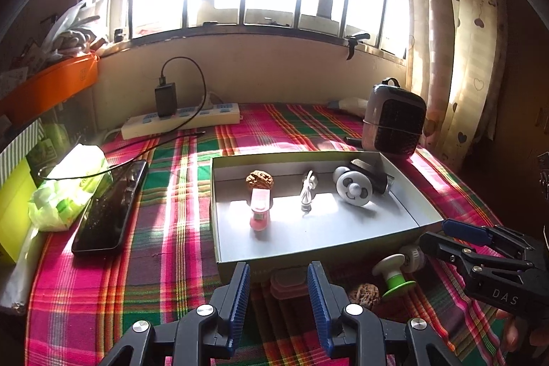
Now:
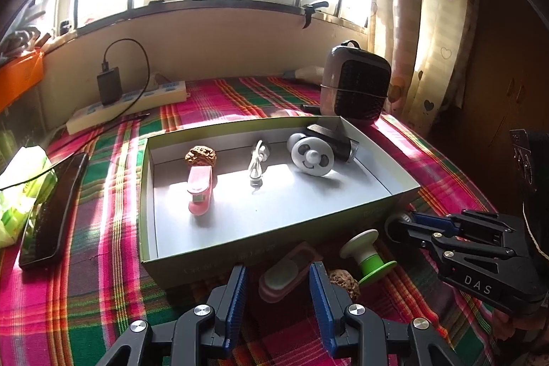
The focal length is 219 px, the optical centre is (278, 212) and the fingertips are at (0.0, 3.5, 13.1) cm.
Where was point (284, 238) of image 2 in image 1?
[328, 256]
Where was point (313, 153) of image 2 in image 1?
[355, 186]
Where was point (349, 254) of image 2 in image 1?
[379, 272]
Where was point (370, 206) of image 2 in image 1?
[400, 235]
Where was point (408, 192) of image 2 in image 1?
[433, 224]
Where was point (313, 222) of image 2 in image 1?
[353, 245]
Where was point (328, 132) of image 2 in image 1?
[368, 167]
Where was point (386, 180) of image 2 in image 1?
[415, 213]
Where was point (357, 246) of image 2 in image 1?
[385, 266]
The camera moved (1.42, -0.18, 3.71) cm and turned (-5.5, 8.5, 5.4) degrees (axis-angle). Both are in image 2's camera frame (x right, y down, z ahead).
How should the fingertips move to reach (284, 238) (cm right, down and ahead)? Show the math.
Match in image 1: (328, 256)
Lens distortion: too large to triangulate
Depth ~ 13.7 cm
Right of the camera = (x - centre x) * depth / focal length = (284 - 278) * 13.7 / 219 = 0.4 cm
Down from the camera = (y - centre y) * depth / focal length = (238 - 212) * 13.7 / 219 = 1.6 cm
From the fingertips = (right, down, depth) - fingertips = (0.4, 1.6, 13.7) - (0.0, 3.5, 13.1) = (0.4, -1.9, 0.6) cm
Between the fingers? maybe
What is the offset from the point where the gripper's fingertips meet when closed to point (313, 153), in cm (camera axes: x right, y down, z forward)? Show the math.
Match in image 1: (355, 186)
Lens distortion: small
With the camera's turn undone = (355, 186) rotated by (5.5, -8.5, -5.4) degrees = (317, 160)
Shift in y = 160 - 153 = 7 px, too small to triangulate
Depth ~ 21.1 cm
Right of the camera ~ 3.5 cm
Down from the camera ~ -5.9 cm
From the fingertips = (right, down, depth) - fingertips = (3.5, -5.9, 21.1) - (0.0, 3.5, 13.1) = (3.5, -9.4, 8.0) cm
Between the fingers? no
